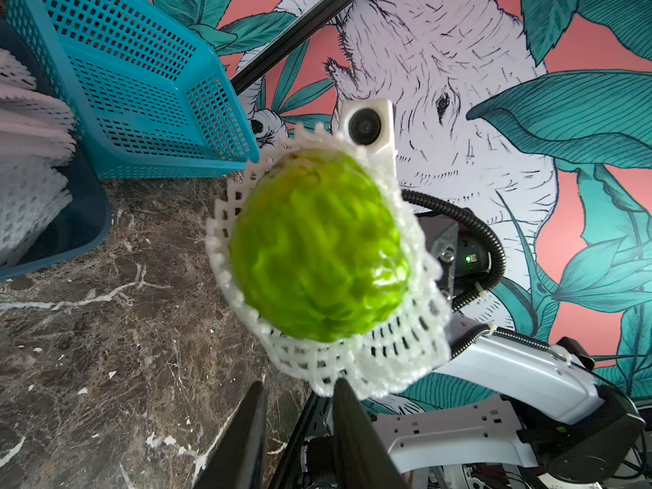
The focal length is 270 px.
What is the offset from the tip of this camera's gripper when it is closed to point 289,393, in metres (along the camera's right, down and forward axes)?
(-0.062, 0.221, 0.439)

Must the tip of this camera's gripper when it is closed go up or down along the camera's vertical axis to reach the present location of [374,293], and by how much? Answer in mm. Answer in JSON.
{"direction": "up", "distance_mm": 34}

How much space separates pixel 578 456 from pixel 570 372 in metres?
0.09

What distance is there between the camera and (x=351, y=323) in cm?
9.4

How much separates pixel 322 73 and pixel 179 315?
616mm

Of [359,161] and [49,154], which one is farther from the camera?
[49,154]

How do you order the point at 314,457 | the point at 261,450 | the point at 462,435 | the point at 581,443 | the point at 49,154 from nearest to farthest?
the point at 261,450
the point at 49,154
the point at 581,443
the point at 462,435
the point at 314,457

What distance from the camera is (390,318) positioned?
9.9 centimetres

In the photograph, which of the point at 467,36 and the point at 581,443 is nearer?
the point at 581,443

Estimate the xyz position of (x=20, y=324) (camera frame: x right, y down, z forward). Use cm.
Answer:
(-27.2, 6.7, 21.9)

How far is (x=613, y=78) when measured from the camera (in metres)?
0.54

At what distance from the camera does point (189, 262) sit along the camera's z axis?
42.1cm

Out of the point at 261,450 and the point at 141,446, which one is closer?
the point at 261,450

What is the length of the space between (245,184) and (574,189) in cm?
70.8

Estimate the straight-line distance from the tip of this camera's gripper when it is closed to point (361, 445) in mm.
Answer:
34

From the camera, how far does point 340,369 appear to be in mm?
103

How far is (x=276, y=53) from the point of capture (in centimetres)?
67.9

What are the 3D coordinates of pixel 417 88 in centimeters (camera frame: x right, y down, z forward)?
(20.1, -32.7, 63.1)

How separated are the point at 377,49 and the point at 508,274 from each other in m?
0.56

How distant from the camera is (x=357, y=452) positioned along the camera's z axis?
66mm

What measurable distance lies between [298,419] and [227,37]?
2.520 feet

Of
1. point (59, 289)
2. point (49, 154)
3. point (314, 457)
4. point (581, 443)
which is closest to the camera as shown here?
point (49, 154)

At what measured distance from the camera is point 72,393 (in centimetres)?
23.7

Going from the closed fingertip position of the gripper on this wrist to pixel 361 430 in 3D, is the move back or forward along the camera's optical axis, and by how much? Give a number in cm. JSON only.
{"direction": "back", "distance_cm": 2.4}

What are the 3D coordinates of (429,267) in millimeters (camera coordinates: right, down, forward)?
(34, 7, 97)

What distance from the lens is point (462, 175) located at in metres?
0.63

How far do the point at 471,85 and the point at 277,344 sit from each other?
68.6 centimetres
